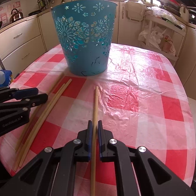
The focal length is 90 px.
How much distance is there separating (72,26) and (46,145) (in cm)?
18.5

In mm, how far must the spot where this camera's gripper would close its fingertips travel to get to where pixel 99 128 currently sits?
28

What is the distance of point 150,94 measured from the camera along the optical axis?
166 millimetres

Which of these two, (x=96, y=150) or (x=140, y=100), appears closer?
(x=96, y=150)

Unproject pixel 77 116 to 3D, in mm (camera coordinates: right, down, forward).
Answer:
(-31, 29, 140)

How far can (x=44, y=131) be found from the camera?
0.396 feet

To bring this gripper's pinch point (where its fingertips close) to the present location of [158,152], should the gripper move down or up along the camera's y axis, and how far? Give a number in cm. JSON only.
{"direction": "down", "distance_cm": 3.7}

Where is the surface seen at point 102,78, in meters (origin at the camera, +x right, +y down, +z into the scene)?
(0.009, -0.042, 0.197)

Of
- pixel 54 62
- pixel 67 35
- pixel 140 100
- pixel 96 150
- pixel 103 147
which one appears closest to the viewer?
pixel 103 147

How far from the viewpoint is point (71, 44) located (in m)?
0.142

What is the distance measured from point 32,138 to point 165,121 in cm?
22.2

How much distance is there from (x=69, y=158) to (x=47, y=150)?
21 mm

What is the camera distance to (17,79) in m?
0.207

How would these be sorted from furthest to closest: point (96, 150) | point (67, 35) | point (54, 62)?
1. point (54, 62)
2. point (67, 35)
3. point (96, 150)

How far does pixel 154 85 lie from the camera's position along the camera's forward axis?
0.601 ft

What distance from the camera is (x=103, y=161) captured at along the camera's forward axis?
0.063 m

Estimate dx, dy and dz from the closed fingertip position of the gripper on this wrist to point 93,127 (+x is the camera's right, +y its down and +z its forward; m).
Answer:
(-0.004, 0.001, -0.003)

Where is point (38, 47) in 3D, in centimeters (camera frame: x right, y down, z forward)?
(-88.8, -78.7, 104.4)

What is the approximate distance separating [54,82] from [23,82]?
11.2 centimetres

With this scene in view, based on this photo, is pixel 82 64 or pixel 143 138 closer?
pixel 143 138

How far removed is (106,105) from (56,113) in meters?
0.085

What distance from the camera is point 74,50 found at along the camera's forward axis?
15.2cm

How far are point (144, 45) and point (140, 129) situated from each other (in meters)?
0.799

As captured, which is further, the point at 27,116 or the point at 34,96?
the point at 34,96

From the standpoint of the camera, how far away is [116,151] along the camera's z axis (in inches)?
2.48

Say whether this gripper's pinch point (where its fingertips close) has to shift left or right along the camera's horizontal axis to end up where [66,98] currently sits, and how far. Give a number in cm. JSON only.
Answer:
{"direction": "left", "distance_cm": 5.5}

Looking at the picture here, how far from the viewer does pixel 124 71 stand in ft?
0.701
